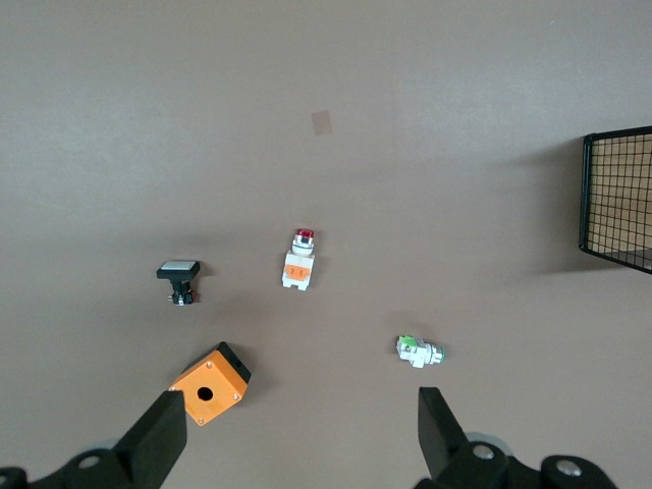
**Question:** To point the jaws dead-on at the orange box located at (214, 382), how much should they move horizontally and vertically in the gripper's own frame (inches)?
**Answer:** Left 5.8 in, then down 6.0 in.

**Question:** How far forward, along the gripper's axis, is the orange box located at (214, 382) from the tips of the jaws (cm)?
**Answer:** Roughly 36.0 cm.

